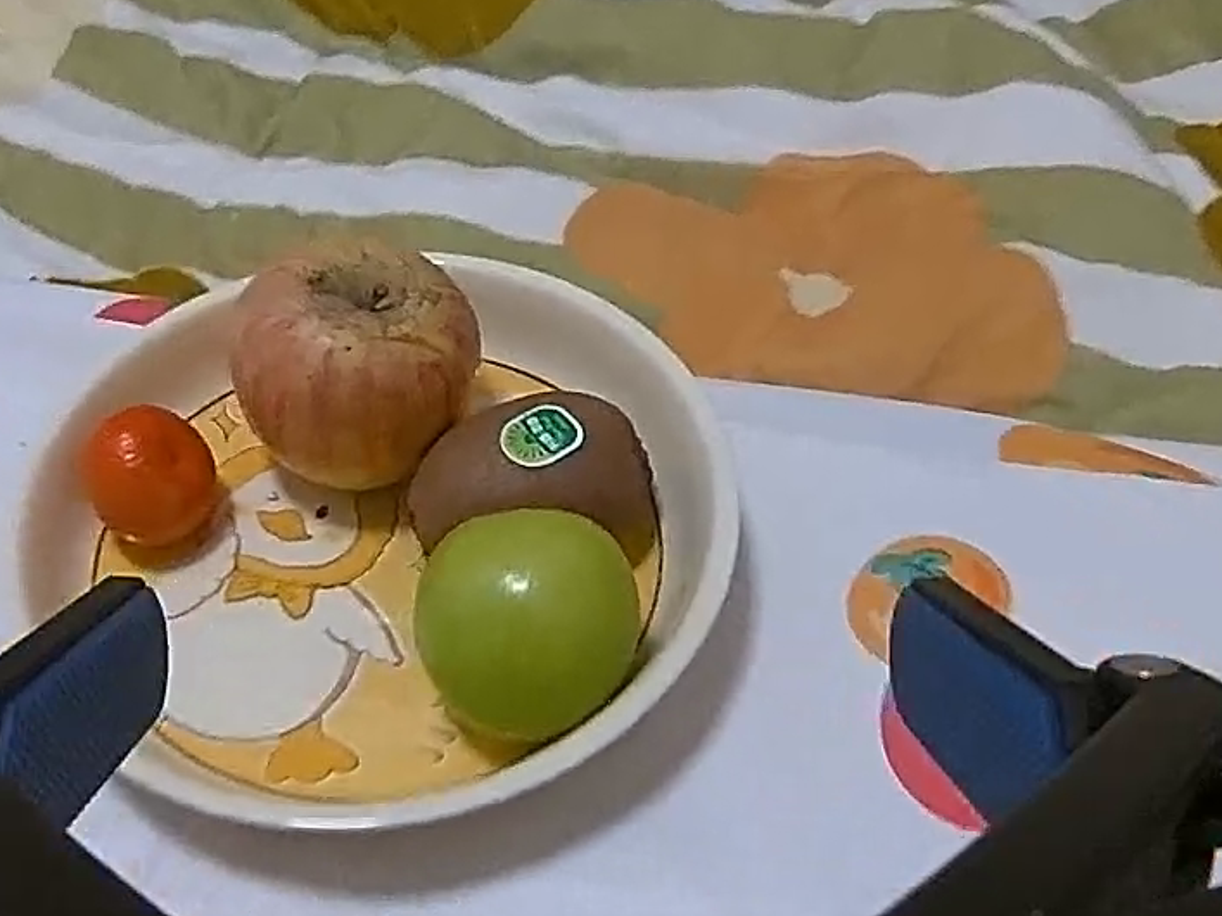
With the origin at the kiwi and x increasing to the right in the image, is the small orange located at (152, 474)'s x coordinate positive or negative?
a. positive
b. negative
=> b
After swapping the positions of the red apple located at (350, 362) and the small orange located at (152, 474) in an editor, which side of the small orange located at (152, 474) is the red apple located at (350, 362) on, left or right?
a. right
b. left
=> b
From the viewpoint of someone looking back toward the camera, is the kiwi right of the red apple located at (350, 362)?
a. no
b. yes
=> a
